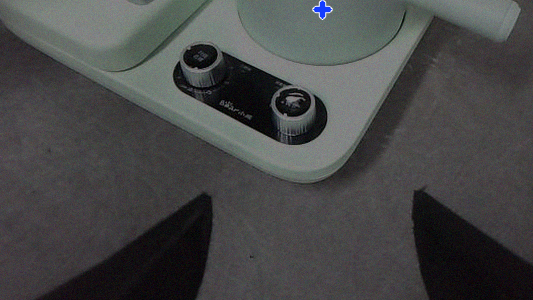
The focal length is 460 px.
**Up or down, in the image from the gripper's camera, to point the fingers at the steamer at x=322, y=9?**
Up

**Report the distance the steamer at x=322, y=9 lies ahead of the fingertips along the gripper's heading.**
225 mm

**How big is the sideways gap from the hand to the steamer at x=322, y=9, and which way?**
Right: 9 mm

